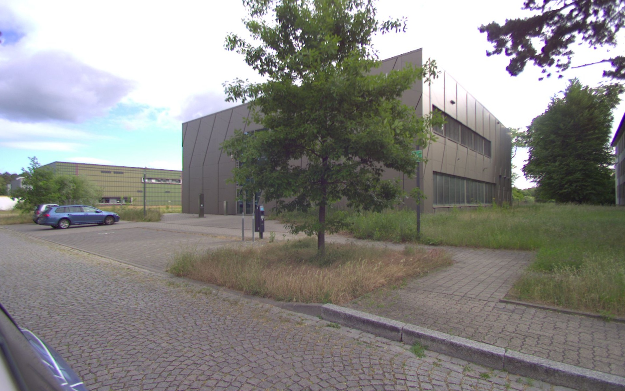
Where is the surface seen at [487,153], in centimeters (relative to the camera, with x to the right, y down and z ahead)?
(1764, -390, 3182)

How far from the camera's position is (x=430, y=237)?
1095cm

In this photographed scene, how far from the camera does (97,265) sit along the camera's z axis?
860cm

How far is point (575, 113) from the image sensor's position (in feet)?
128

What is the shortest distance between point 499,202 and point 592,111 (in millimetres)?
17909

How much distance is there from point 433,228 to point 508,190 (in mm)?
34573

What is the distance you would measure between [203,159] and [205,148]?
1177 mm

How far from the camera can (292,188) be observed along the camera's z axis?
6671 millimetres

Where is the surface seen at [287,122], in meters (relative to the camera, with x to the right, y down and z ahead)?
(-0.42, -1.48, 6.90)

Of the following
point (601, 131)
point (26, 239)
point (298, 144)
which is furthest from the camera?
point (601, 131)

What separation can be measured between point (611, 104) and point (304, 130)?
2067 inches

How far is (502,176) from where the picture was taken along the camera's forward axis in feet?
120

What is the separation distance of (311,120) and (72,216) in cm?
2138

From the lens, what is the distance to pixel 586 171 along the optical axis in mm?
38768

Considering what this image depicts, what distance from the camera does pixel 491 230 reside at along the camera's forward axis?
12.4 m

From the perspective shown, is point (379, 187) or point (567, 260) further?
point (379, 187)

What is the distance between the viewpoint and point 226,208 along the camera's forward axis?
29838mm

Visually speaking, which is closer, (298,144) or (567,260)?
(567,260)

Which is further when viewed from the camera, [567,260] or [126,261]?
[126,261]

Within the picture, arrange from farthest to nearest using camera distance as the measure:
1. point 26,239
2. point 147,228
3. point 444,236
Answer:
point 147,228
point 26,239
point 444,236

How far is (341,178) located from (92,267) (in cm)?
672

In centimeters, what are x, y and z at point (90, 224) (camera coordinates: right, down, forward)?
(-1467, 195, 2189)

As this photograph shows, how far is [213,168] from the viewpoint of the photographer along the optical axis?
32810 millimetres
